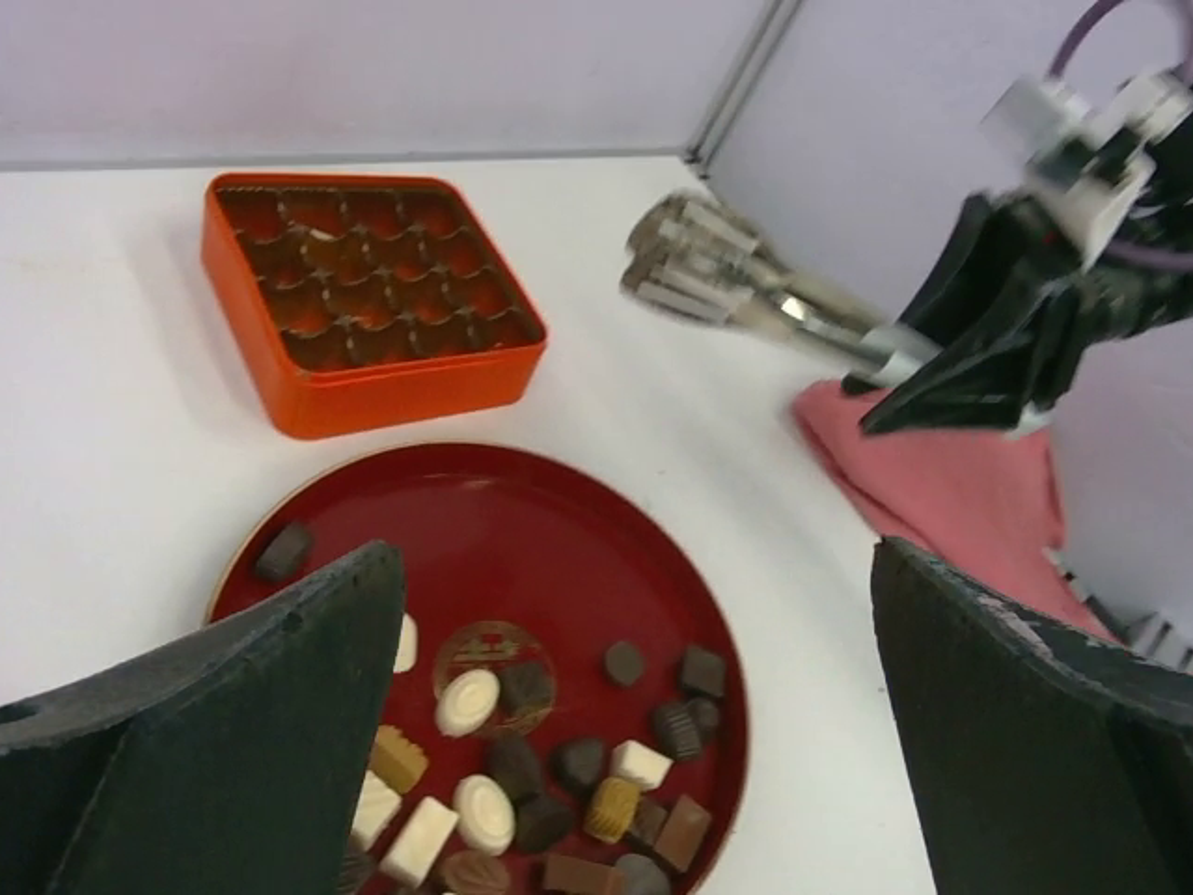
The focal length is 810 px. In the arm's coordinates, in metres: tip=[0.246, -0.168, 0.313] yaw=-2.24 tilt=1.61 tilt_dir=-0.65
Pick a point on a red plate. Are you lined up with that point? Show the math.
Red plate: at (552, 577)
Where the gripper would land if lowered vertically: below the picture
Gap right in the picture ≈ 0.073 m
Gap up in the picture ≈ 0.194 m
Picture right, in the arm's axes = (cos(yaw), sin(yaw)) = (cos(-2.24), sin(-2.24)) = (-0.620, -0.784)
Picture up, in the arm's axes = (-sin(yaw), cos(yaw)) = (0.784, -0.620)
Move = gap right × picture right + gap up × picture up = 0.073 × (-0.620, -0.784) + 0.194 × (0.784, -0.620) = (0.107, -0.178) m
Target = tip + move = (0.246, -0.168) + (0.107, -0.178) = (0.353, -0.346) m
Distance to move = √(0.107² + (-0.178)²) = 0.208 m
Lined up (within 0.02 m)? 0.208 ≥ 0.02, so no
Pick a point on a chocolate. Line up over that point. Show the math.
Chocolate: at (547, 825)
Where the gripper would land if lowered vertically: below the picture
Gap right in the picture ≈ 0.075 m
Gap up in the picture ≈ 0.040 m
Picture right, in the arm's axes = (cos(yaw), sin(yaw)) = (cos(-2.24), sin(-2.24)) = (-0.620, -0.784)
Picture up, in the arm's axes = (-sin(yaw), cos(yaw)) = (0.784, -0.620)
Move = gap right × picture right + gap up × picture up = 0.075 × (-0.620, -0.784) + 0.040 × (0.784, -0.620) = (-0.015, -0.084) m
Target = tip + move = (0.246, -0.168) + (-0.015, -0.084) = (0.231, -0.252) m
Distance to move = √((-0.015)² + (-0.084)²) = 0.085 m
Lined up to begin with (within 0.02 m)? 0.085 ≥ 0.02, so no
